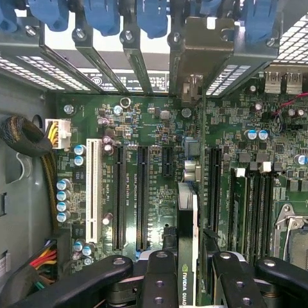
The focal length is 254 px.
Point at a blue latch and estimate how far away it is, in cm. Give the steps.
Pixel: (152, 16)
Edges: (136, 20), (166, 18)
Apparent span = √((166 − 136)² + (20 − 18)²) = 30 px
Physical span ≈ 1.2 cm
Depth = focal length × physical span / apparent span = 254 × 1.2 / 30 = 10.2 cm
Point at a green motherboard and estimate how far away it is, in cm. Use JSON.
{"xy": [139, 122], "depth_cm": 21.7}
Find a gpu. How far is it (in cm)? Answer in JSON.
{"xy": [188, 212], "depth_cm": 12.4}
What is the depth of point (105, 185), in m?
0.22
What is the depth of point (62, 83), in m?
0.18
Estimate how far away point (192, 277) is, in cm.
12.9
